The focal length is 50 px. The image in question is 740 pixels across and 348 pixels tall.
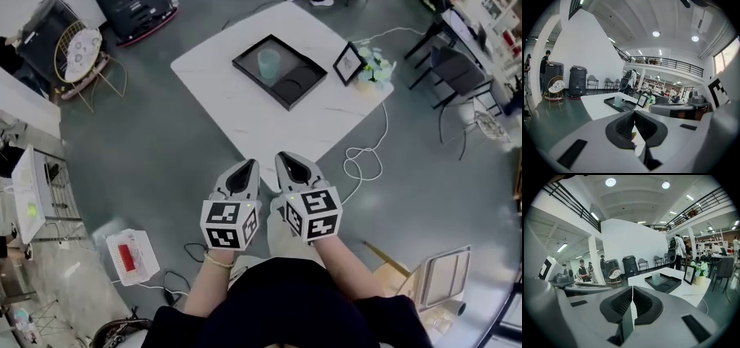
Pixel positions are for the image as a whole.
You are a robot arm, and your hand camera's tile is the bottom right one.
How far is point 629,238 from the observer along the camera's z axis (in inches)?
109.90

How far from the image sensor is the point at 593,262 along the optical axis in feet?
6.110

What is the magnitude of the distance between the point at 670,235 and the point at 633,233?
157.58 inches

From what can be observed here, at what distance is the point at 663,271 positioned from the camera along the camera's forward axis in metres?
0.699

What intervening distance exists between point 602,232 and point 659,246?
12.014 ft

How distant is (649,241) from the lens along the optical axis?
287.4 cm

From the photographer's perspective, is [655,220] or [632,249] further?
[655,220]

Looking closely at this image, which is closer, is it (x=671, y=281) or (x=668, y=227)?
(x=671, y=281)

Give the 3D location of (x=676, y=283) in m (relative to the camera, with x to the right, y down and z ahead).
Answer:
(0.367, 0.185, 0.325)

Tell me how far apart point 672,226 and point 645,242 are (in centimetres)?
429.9

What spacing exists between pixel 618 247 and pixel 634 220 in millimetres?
6122

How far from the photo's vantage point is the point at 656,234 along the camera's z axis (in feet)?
9.504

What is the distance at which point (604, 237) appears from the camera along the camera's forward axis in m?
2.702

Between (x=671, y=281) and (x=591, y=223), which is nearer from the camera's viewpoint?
(x=671, y=281)

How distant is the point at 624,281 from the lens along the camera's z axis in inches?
83.54

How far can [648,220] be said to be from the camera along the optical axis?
20.812 ft

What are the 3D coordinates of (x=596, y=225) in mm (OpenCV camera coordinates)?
(-2286, -2299, 2471)
